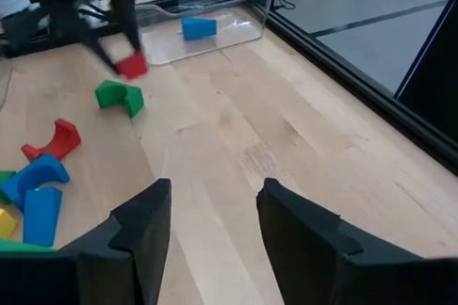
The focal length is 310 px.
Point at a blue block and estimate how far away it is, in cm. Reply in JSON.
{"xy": [43, 171], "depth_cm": 33.2}
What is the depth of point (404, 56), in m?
1.94
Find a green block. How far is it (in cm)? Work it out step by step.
Location: (115, 93)
Edge pixels: (96, 91), (143, 104)
Span in pixels = √((143 − 96)² + (104 − 91)²) = 49 px
Physical span ≈ 6.8 cm
Distance from the camera = focal length × physical span ÷ span in pixels = 310 × 6.8 ÷ 49 = 43.0 cm
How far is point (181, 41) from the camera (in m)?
0.50
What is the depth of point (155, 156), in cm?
36.9
